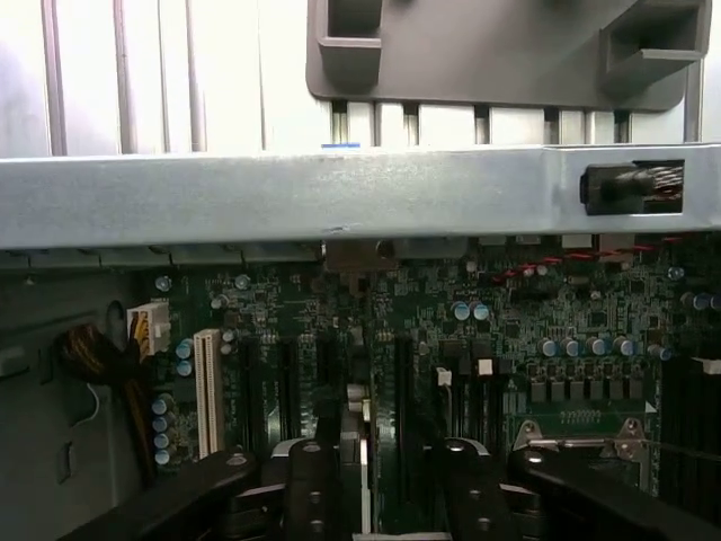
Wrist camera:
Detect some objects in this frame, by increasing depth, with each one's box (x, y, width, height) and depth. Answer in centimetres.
1. black cable bundle: [54, 321, 103, 167]; 16.7 cm
2. green computer motherboard: [144, 234, 577, 298]; 23.4 cm
3. gray plastic bracket: [306, 0, 405, 112]; 24.1 cm

